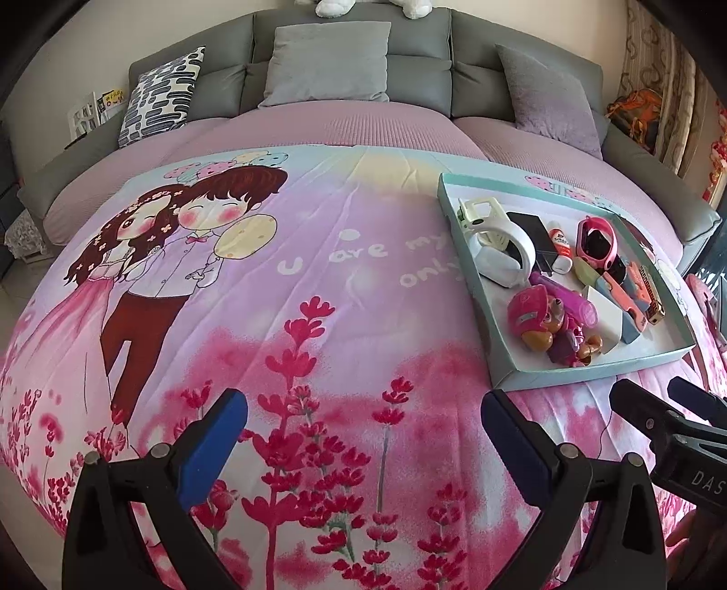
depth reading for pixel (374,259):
225 mm
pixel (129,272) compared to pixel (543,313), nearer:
pixel (543,313)
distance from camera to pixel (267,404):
146 mm
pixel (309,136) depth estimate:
449 mm
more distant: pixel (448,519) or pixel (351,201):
pixel (351,201)
